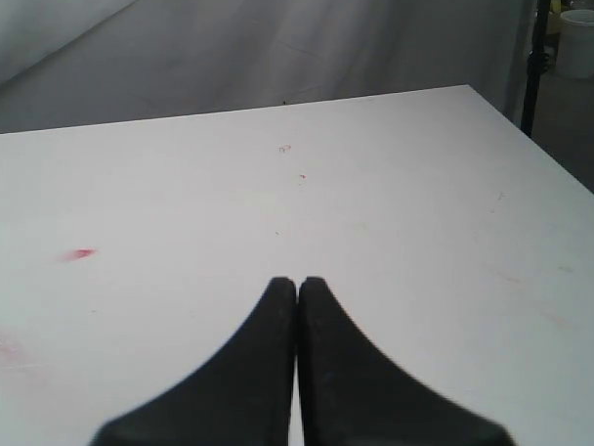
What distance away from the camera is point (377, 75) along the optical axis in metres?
0.992

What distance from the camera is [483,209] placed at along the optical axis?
1.463 ft

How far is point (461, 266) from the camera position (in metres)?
0.388

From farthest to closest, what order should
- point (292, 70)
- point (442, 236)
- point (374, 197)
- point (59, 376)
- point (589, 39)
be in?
point (589, 39)
point (292, 70)
point (374, 197)
point (442, 236)
point (59, 376)

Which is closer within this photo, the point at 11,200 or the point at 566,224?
the point at 566,224

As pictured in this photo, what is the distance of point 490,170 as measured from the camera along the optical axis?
499 millimetres

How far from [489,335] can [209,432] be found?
0.316 meters

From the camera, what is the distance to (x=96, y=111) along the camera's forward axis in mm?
932

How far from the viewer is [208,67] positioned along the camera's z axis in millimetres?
925

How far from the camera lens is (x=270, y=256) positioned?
41.1 cm

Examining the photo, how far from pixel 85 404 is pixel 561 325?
0.317m

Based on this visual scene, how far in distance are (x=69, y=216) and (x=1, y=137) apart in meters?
0.257

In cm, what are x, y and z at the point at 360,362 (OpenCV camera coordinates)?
(1.0, 2.2, 7.8)

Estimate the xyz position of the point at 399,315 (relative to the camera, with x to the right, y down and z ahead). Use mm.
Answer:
(73, 66, 352)

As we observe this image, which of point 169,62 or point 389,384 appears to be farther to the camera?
point 169,62

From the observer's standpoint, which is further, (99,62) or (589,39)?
(589,39)

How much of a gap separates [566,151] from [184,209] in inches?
73.47

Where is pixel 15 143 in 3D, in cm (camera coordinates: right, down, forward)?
(-36.5, -10.3, 62.0)

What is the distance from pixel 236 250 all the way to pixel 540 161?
1.081ft

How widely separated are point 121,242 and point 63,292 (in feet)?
0.225

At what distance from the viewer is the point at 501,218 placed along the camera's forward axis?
0.434 metres

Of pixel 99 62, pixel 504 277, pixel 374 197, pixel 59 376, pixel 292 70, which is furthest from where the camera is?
pixel 292 70

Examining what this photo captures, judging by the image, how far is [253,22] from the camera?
2.925ft
